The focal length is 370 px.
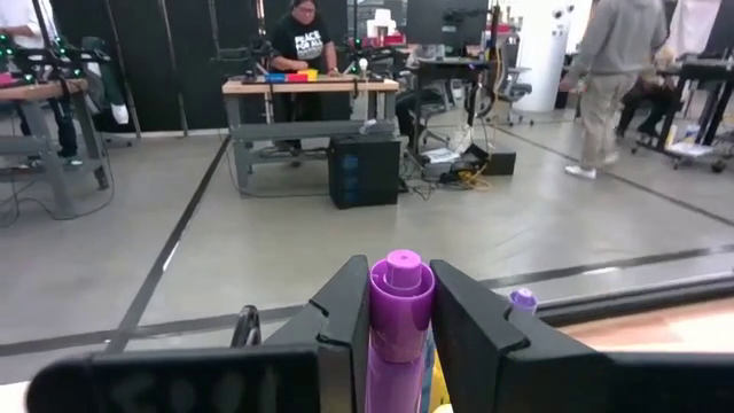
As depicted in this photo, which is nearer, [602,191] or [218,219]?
[218,219]

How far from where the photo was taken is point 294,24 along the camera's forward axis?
2742mm

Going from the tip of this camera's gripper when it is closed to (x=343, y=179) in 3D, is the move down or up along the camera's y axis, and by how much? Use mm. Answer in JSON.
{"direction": "up", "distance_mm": 230}

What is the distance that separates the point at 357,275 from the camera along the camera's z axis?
9.1cm

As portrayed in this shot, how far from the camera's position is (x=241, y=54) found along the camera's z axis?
2737 mm

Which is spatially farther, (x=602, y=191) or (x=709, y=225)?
(x=602, y=191)

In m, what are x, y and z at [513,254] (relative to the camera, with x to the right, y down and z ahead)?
(0.829, 0.256, 2.152)

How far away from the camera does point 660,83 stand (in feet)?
13.232

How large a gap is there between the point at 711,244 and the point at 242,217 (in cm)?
299.2

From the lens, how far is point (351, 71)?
9.353 feet

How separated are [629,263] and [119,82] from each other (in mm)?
4766

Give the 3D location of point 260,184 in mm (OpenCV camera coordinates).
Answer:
(-917, -217, 3116)

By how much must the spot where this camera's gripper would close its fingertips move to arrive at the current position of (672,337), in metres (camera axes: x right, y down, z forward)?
(0.290, 0.108, 0.255)

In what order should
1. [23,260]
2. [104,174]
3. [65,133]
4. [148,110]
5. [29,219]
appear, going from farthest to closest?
[148,110] → [104,174] → [65,133] → [29,219] → [23,260]

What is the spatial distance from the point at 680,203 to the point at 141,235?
12.572 feet

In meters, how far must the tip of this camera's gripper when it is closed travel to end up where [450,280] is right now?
0.022

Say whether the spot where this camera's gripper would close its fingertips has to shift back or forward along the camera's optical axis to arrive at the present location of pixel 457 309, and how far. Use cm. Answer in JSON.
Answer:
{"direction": "back", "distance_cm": 3.2}

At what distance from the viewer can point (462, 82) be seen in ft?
11.237

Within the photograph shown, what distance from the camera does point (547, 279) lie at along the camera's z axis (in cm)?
193.3

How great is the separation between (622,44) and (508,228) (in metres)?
1.649

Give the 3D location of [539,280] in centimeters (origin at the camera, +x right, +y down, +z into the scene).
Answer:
(87.9, 36.6, 192.1)

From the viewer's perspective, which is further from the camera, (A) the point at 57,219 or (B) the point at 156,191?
(B) the point at 156,191

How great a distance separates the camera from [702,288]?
414 mm

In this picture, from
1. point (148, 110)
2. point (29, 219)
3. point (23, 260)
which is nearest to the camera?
point (23, 260)

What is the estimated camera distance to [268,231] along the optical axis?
7.805 feet

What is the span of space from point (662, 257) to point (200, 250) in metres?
2.676

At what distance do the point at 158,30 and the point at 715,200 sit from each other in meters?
5.261
